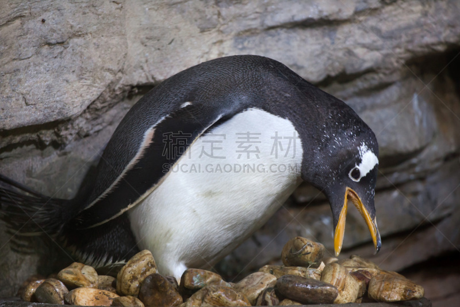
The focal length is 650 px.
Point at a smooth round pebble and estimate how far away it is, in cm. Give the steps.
Pixel: (306, 290)
Edge pixels: (276, 284), (337, 295)
Span in the image = √((337 - 276)² + (295 - 284)²) = 62 px
Physical span ≈ 8.0 cm
Depth = focal length · physical span / span in the image = 650 · 8.0 / 62 = 83.9 cm
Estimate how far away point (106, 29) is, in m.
1.129
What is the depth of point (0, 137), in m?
1.050
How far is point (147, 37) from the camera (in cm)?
118.7
